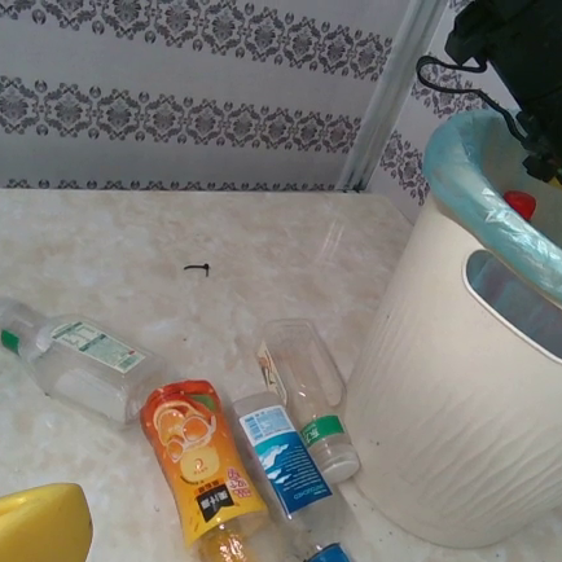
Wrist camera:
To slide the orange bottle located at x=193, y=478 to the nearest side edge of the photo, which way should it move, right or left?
left
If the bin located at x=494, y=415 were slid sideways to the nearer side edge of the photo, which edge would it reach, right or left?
right
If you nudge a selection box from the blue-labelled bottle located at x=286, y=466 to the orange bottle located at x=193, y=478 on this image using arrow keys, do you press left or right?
left
